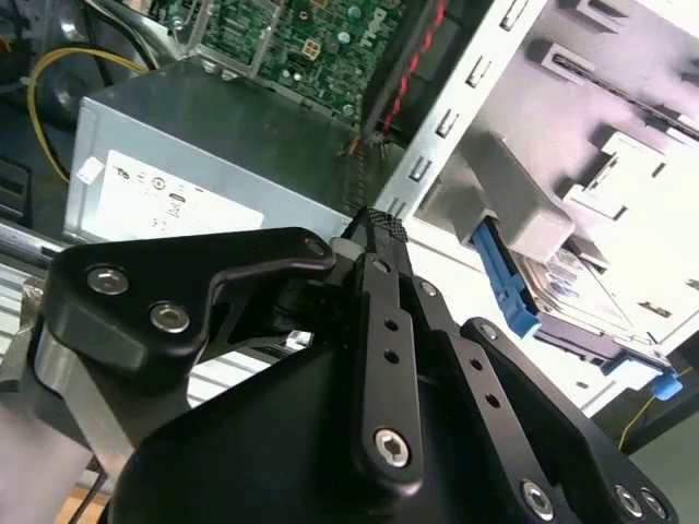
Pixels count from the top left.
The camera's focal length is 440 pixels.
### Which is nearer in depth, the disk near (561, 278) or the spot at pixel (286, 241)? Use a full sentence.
Looking at the disk near (561, 278) and the spot at pixel (286, 241), the camera sits closer to the spot at pixel (286, 241).

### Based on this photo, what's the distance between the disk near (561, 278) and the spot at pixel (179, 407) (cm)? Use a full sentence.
Measured in 3D, the distance from the disk near (561, 278) to the spot at pixel (179, 407) is 29.0 cm.

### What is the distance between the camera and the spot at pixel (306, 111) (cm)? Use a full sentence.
The depth of the spot at pixel (306, 111) is 32.0 cm.

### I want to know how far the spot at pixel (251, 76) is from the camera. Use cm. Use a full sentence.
The spot at pixel (251, 76) is at a depth of 29.1 cm.

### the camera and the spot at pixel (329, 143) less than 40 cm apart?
yep

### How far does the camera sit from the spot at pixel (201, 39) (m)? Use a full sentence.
The spot at pixel (201, 39) appears at a camera distance of 0.285 m.

